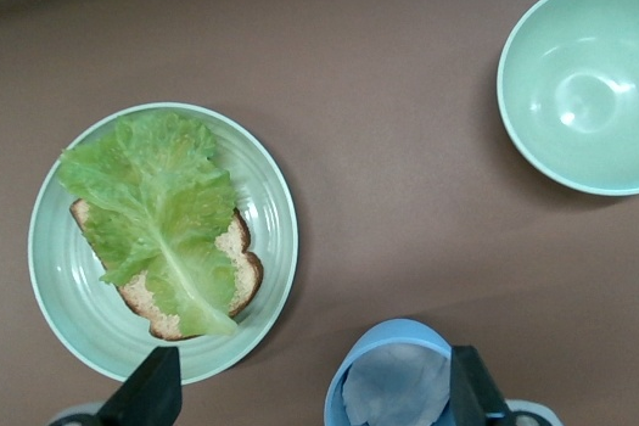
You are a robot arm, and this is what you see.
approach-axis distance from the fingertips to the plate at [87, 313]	17.4 centimetres
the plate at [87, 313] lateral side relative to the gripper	left
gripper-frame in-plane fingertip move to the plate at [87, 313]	left by 17.9 centimetres and down by 5.1 centimetres
